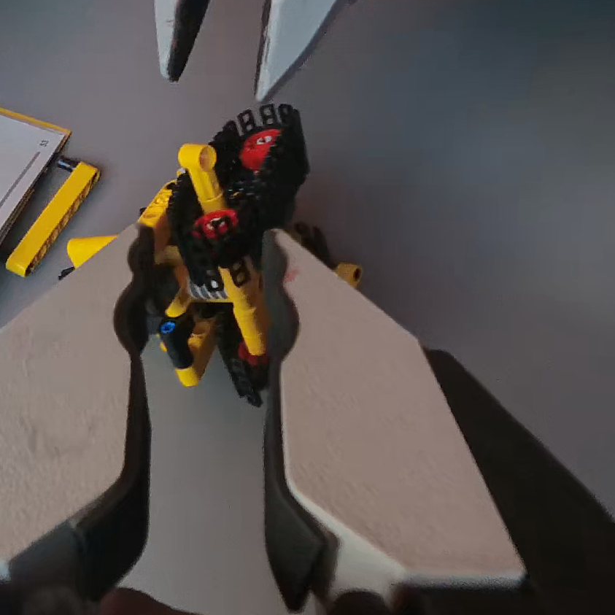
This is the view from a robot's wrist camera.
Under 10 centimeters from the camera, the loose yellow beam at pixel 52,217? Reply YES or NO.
NO.
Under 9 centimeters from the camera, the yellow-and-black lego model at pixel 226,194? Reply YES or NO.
NO.
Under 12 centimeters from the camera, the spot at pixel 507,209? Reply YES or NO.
NO.
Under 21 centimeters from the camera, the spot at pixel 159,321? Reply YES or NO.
YES.
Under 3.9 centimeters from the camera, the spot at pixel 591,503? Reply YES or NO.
NO.
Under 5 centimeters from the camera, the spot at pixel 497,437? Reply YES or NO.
NO.
